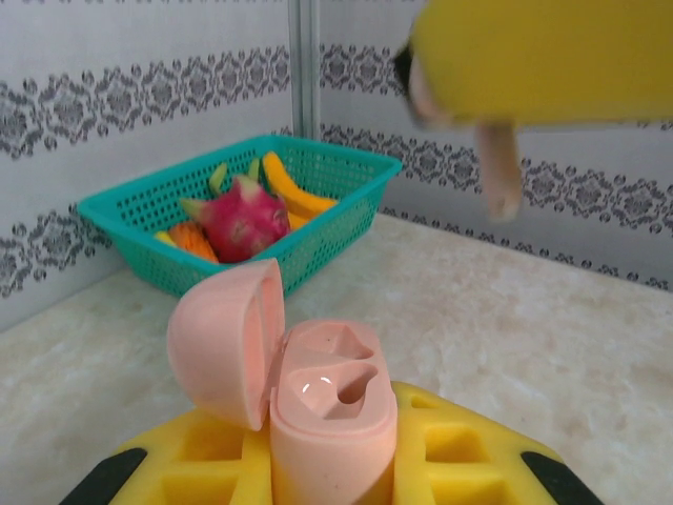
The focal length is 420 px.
[INFO] the spot at (274, 66) or the pink charging case @ (334, 404) in front: the pink charging case @ (334, 404)
[INFO] deeper of the spot at (313, 463) and the spot at (502, 260): the spot at (502, 260)
[INFO] the spot at (580, 395) distance from viewpoint: 37.1 cm
